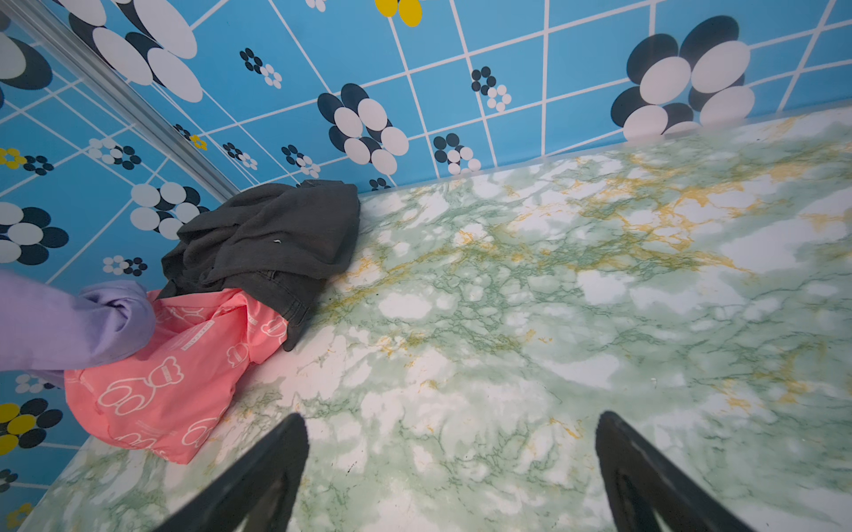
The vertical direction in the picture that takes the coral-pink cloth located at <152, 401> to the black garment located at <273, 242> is up.
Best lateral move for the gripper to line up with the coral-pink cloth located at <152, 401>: left.
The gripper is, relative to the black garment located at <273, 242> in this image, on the right.
